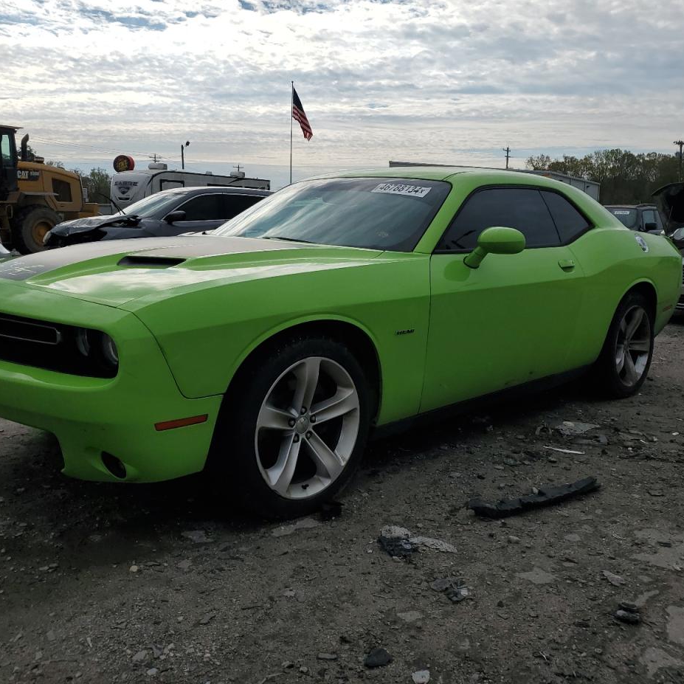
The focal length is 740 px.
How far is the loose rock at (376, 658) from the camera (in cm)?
209.4
